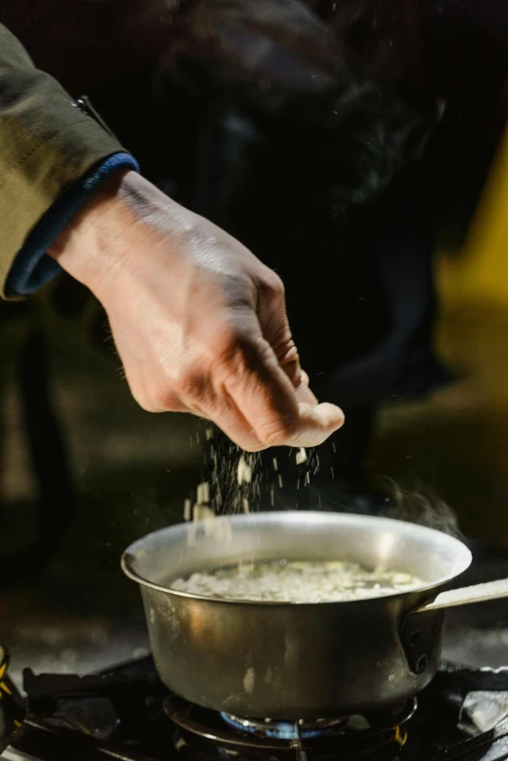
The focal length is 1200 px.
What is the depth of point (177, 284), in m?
0.51
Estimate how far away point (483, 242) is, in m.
0.84
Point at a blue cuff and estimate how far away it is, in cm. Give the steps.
Pixel: (54, 224)
Endpoints: (7, 294), (119, 153)
Apparent size = √((119 - 7)² + (294 - 153)²) = 180 px
Physical size ≈ 8.3 cm
Depth = focal length × physical size / apparent size = 1200 × 8.3 / 180 = 55.3 cm
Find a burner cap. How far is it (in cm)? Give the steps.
Pixel: (285, 727)
Endpoints: (224, 720), (342, 728)
Apparent size = √((342 - 224)² + (728 - 720)²) = 118 px
Physical size ≈ 6.1 cm
Depth = focal length × physical size / apparent size = 1200 × 6.1 / 118 = 62.0 cm
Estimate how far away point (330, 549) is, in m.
0.71
